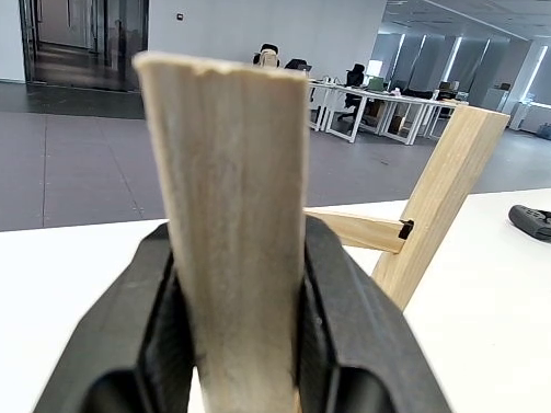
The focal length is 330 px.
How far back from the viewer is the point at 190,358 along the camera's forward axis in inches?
2.86

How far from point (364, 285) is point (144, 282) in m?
0.041

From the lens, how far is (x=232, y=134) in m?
0.055

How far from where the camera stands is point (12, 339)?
10.50 inches

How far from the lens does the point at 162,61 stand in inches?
2.06

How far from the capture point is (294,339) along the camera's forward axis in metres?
0.069

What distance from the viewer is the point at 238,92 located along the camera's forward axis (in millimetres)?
54

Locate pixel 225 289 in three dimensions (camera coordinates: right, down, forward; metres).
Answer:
(-0.010, 0.016, 0.063)

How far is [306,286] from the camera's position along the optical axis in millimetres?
62

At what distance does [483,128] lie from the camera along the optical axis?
0.553 ft

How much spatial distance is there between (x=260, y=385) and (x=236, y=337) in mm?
15

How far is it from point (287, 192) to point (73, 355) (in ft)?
0.146

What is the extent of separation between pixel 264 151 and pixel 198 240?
20 millimetres

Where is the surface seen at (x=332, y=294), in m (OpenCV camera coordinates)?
(0.010, 0.015, 0.058)

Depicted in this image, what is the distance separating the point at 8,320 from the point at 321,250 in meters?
0.340

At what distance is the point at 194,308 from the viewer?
0.215 feet

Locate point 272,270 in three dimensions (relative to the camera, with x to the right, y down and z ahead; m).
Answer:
(-0.001, 0.012, 0.062)

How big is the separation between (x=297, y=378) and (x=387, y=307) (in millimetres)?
30
